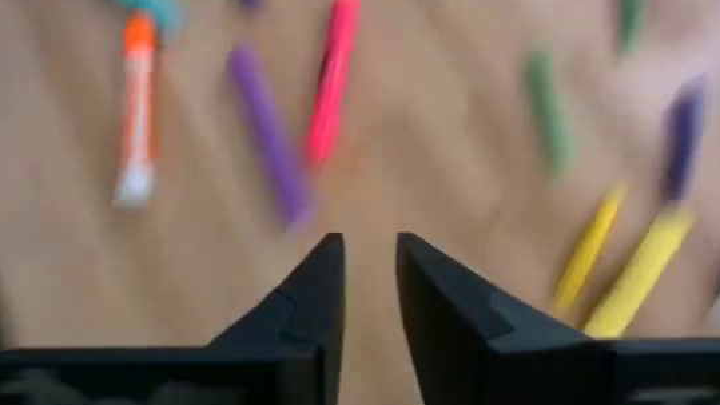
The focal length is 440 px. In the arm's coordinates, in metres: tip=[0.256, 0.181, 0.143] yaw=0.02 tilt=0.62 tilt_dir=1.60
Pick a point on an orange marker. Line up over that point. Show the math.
Orange marker: at (135, 183)
Going straight down, the gripper lands at: (355, 279)
Error right in the picture ≈ -0.131 m
Error up in the picture ≈ 0.054 m
Picture right, in the arm's axes = (cos(yaw), sin(yaw)) = (cos(0.02), sin(0.02)) = (1.000, 0.020)
Picture up, in the arm's axes = (-sin(yaw), cos(yaw)) = (-0.020, 1.000)
Move = error right × picture right + error up × picture up = -0.131 × (1.000, 0.020) + 0.054 × (-0.020, 1.000) = (-0.132, 0.051) m
Target = tip + move = (0.256, 0.181) + (-0.132, 0.051) = (0.124, 0.232) m
Distance to move = √((-0.132)² + 0.051²) = 0.142 m
Lined up before moving (within 0.02 m)? 0.142 ≥ 0.02, so no
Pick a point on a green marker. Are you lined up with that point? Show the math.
Green marker: at (543, 91)
Going straight down, the gripper lands at: (355, 279)
Error right in the picture ≈ 0.131 m
Error up in the picture ≈ 0.127 m
Picture right, in the arm's axes = (cos(yaw), sin(yaw)) = (cos(0.02), sin(0.02)) = (1.000, 0.020)
Picture up, in the arm's axes = (-sin(yaw), cos(yaw)) = (-0.020, 1.000)
Move = error right × picture right + error up × picture up = 0.131 × (1.000, 0.020) + 0.127 × (-0.020, 1.000) = (0.128, 0.130) m
Target = tip + move = (0.256, 0.181) + (0.128, 0.130) = (0.384, 0.311) m
Distance to move = √(0.128² + 0.130²) = 0.182 m
Lined up (within 0.02 m)? 0.182 ≥ 0.02, so no
